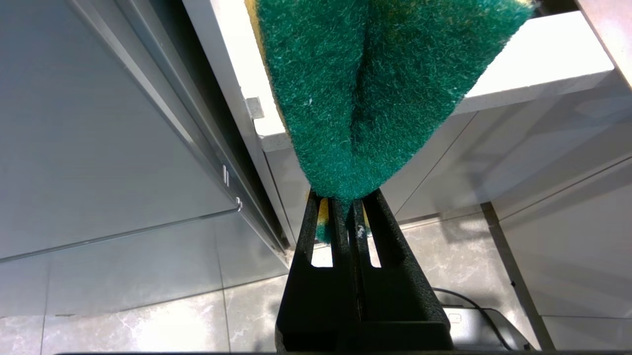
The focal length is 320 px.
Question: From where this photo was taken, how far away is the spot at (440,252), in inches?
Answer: 39.8

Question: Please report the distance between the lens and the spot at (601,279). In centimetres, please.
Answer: 73.5

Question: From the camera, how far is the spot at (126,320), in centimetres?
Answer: 101.3

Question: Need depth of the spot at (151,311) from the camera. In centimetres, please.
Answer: 102.6

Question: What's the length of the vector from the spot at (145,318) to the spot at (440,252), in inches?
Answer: 37.8

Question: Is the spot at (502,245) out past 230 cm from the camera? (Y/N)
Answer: N

